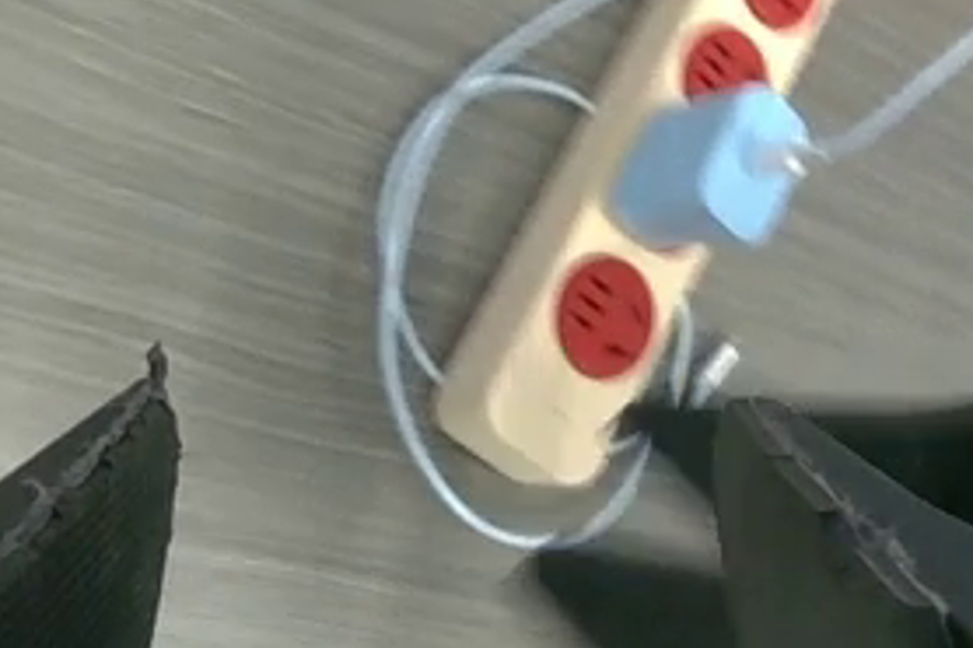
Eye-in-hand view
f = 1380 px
[request] To crop this photo so the beige power strip stays in but the light blue plug is cut off, which side should I trim from, right or left?
[reply] Right
[request] Copying the photo's arrangement of the beige power strip and the light blue plug onto a shelf, which side would the beige power strip occupy, right or left?
[reply] Left
